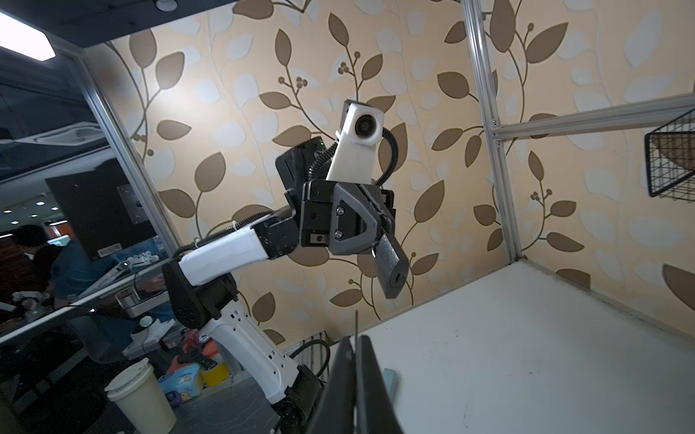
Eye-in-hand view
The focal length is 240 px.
Q: Tell me if the surface at (112, 332) is beyond 70 cm from the camera. Reply YES or NO.
A: YES.
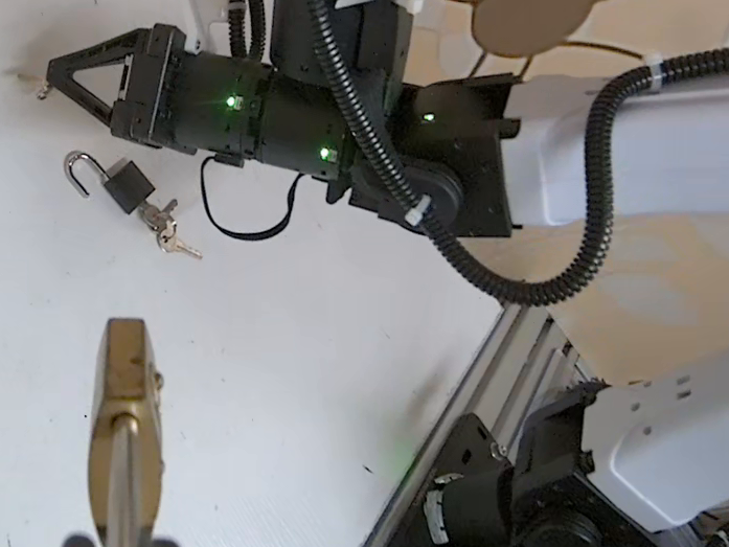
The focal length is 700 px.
Q: Tell me if the surface at (270, 249) is beyond 90 cm from the camera. Reply YES or NO.
A: NO.
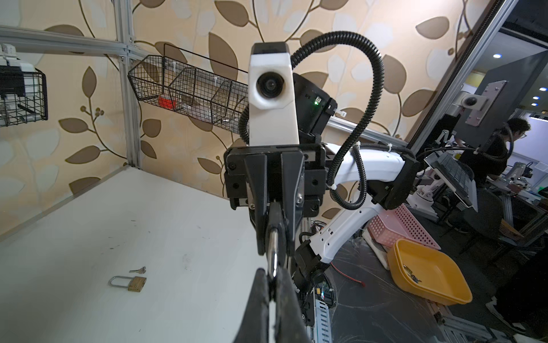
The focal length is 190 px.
Q: Tell me if the surface at (232, 299) is beyond 90 cm from the camera. Reply YES or NO.
A: NO.
